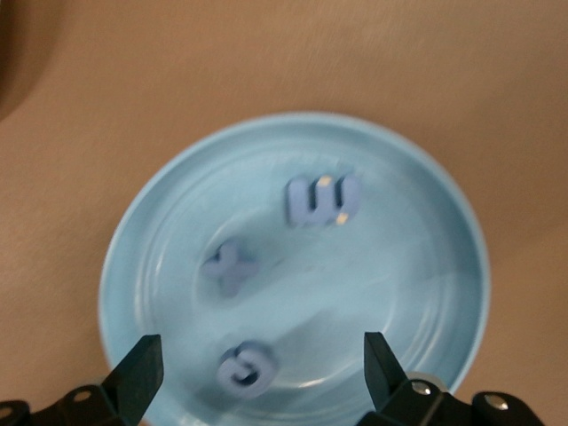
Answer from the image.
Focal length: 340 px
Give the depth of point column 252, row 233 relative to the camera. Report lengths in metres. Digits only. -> 0.185
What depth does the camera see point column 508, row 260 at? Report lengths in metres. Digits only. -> 0.207
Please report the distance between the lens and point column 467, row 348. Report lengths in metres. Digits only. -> 0.186
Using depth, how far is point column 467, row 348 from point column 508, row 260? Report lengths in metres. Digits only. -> 0.062
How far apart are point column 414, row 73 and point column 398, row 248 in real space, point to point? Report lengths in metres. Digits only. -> 0.095
